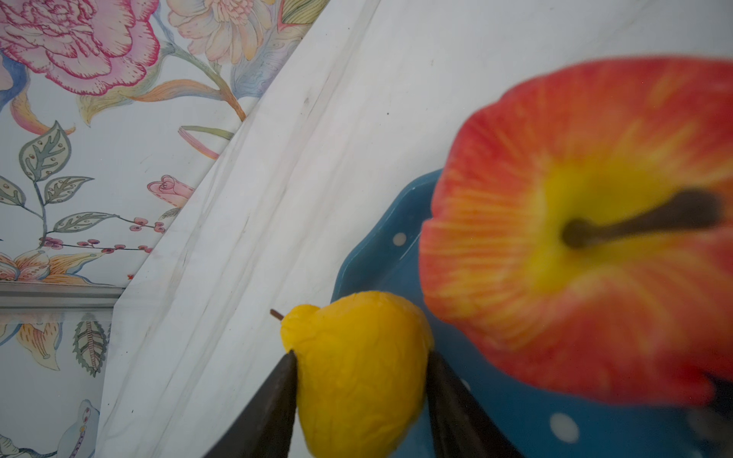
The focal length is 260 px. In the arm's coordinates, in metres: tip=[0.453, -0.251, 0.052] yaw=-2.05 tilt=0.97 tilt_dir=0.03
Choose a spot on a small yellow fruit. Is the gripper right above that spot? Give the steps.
Small yellow fruit: at (362, 344)
Spot straight below the gripper: (363, 368)
Error right in the image ≈ 0.013 m
Error up in the image ≈ 0.009 m
Image right, in the arm's axes = (cos(yaw), sin(yaw)) = (cos(-2.05), sin(-2.05)) = (-0.461, -0.887)
Image up, in the arm's axes = (-sin(yaw), cos(yaw)) = (0.887, -0.461)
Move = error right × image right + error up × image up = 0.013 × (-0.461, -0.887) + 0.009 × (0.887, -0.461) = (0.002, -0.016) m
New position = tip + move = (0.453, -0.251) + (0.002, -0.016) = (0.455, -0.267) m
Distance to move = √(0.002² + (-0.016)²) = 0.016 m
Lined up (within 0.02 m)? 0.016 < 0.02, so yes
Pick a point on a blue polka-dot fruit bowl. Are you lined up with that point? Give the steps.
Blue polka-dot fruit bowl: at (553, 425)
Spot straight below the gripper: (363, 368)
Error right in the image ≈ 0.055 m
Error up in the image ≈ -0.015 m
Image right, in the arm's axes = (cos(yaw), sin(yaw)) = (cos(-2.05), sin(-2.05)) = (-0.461, -0.887)
Image up, in the arm's axes = (-sin(yaw), cos(yaw)) = (0.887, -0.461)
Move = error right × image right + error up × image up = 0.055 × (-0.461, -0.887) + (-0.015) × (0.887, -0.461) = (-0.039, -0.042) m
New position = tip + move = (0.453, -0.251) + (-0.039, -0.042) = (0.414, -0.293) m
Distance to move = √((-0.039)² + (-0.042)²) = 0.057 m
Lined up (within 0.02 m)? 0.057 ≥ 0.02, so no
